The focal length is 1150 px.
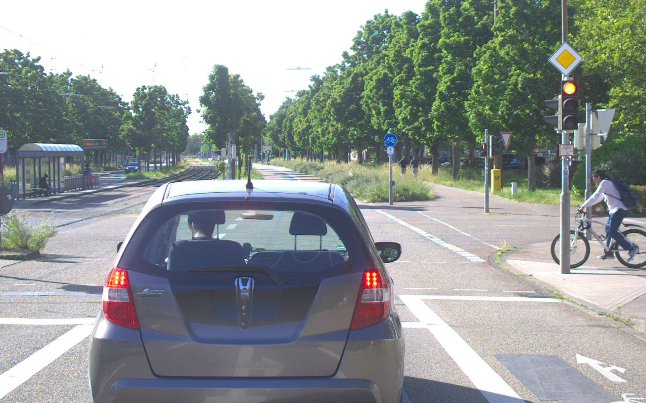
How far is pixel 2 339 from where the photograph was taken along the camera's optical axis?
435 inches

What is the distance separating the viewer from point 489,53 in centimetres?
5711

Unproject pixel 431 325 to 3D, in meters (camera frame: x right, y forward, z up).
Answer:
(1.20, 12.47, -1.38)

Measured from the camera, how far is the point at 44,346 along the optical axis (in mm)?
10642

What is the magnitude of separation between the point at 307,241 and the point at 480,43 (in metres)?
59.5

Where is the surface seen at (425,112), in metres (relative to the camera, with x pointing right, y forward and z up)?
(6.95, 76.70, 5.61)

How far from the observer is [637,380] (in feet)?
30.0

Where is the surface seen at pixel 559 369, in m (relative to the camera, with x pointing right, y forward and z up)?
(1.98, 9.59, -1.42)

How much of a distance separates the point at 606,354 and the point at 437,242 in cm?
1695

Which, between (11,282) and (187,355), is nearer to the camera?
(187,355)

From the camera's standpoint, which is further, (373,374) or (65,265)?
(65,265)

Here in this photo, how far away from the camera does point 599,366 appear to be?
386 inches

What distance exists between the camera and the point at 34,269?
19.1 meters

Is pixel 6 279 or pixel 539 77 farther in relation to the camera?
pixel 539 77

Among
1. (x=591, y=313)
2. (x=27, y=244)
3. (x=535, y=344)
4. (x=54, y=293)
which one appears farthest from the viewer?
(x=27, y=244)

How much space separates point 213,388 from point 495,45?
53.0 meters

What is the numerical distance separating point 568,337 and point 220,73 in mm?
46059

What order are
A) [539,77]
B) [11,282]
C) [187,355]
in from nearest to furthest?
[187,355] → [11,282] → [539,77]

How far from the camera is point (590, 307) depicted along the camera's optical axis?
14.7 metres

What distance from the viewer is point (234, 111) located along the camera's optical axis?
5637 centimetres

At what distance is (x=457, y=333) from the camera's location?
38.6 feet

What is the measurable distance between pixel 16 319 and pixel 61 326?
2.37 feet

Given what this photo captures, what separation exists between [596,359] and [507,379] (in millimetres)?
1613
